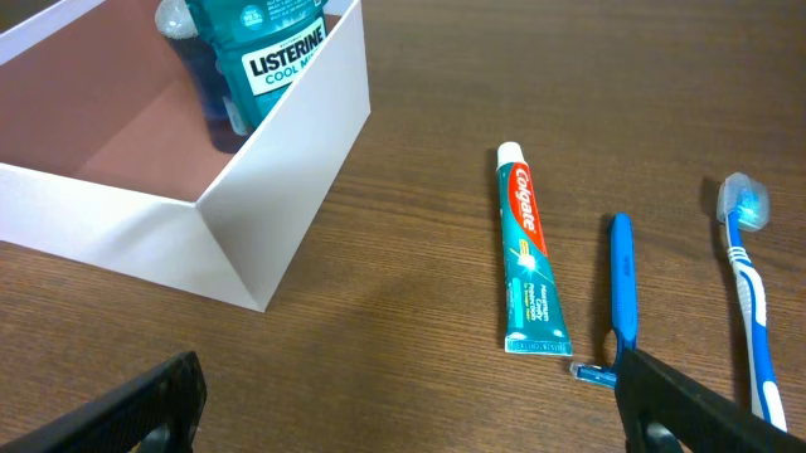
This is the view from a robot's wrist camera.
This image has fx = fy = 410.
Q: How far does the hand have to reach forward to get level with the toothbrush near <743, 205>?
[A] 1.6 inches
[B] 3.2 inches
[C] 0.8 inches
[D] 6.4 inches
A: D
Q: How would you describe where the blue razor near <597, 375> is, relative to the fingers, on all three gripper axes?
[A] right by 3.7 inches, up by 3.0 inches, forward by 3.0 inches
[B] left by 3.7 inches, up by 3.0 inches, forward by 3.0 inches
[C] right by 3.7 inches, down by 3.0 inches, forward by 3.0 inches
[D] left by 3.7 inches, down by 3.0 inches, forward by 3.0 inches
A: C
Q: need to line the fingers up with the toothpaste tube near <535, 325>, which way, left or right?
[A] right
[B] left
A: A
Q: Up or down from the gripper's aim in the wrist cam: how far to the blue-and-white handle near <768, 408>?
[A] up by 3.2 inches
[B] down by 3.2 inches
A: B
Q: How far sideways must you move the gripper to be aligned with the blue-and-white handle near <768, 408>?
[A] left by 6.6 inches
[B] right by 6.6 inches
A: B
Q: How far ahead of the fingertips is the toothpaste tube near <535, 325>, measured along the gripper's pointing direction?
[A] 11.0 inches
[B] 3.9 inches
[C] 5.5 inches
[D] 7.8 inches
A: B
Q: I'm aiming for the toothbrush near <743, 205>: left or right from here?
[A] right
[B] left
A: A
